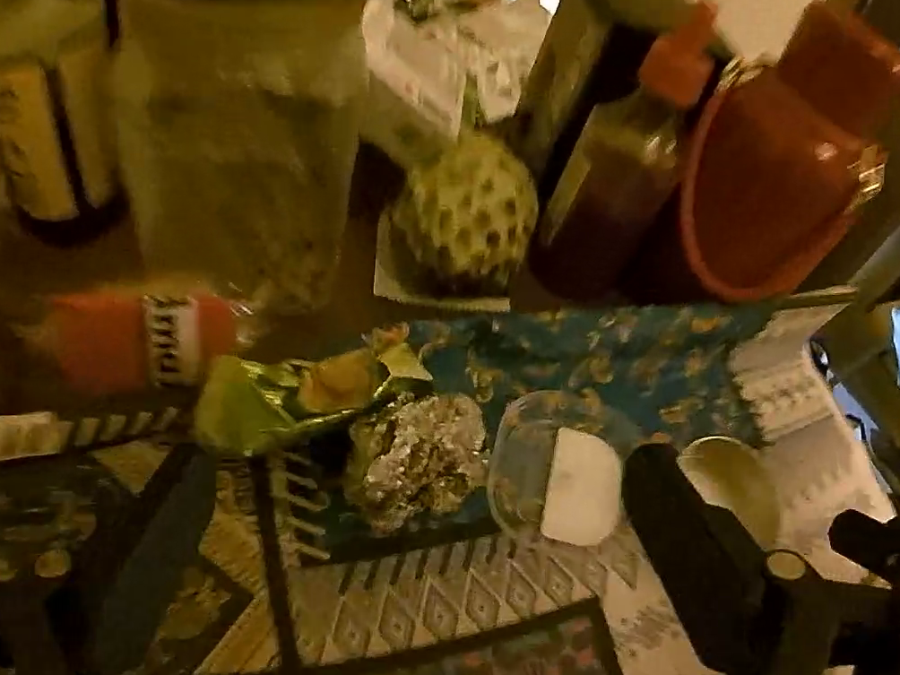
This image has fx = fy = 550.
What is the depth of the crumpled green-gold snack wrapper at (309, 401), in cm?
19.5
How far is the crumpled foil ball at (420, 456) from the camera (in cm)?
19.3
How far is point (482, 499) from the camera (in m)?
0.22
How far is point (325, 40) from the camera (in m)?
0.16
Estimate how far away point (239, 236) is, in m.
0.21
